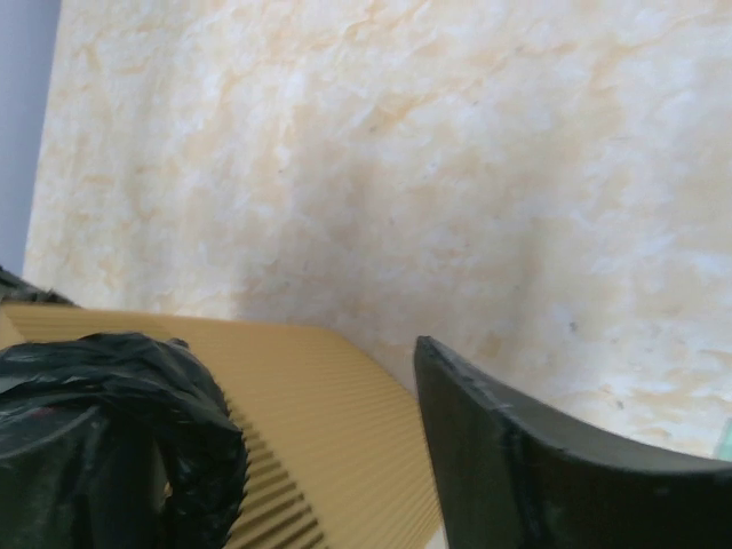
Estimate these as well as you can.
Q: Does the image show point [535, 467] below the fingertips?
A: yes
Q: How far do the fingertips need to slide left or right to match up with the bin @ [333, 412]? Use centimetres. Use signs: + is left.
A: -1.5
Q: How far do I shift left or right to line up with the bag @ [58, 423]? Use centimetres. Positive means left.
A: 3.9
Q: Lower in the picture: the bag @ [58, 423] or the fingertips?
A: the bag @ [58, 423]
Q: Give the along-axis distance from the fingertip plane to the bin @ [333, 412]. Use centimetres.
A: 4.9
